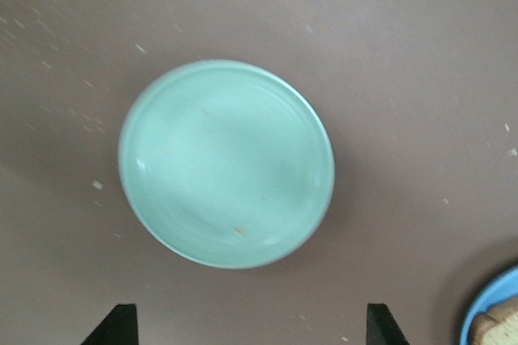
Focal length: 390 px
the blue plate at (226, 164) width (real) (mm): 209
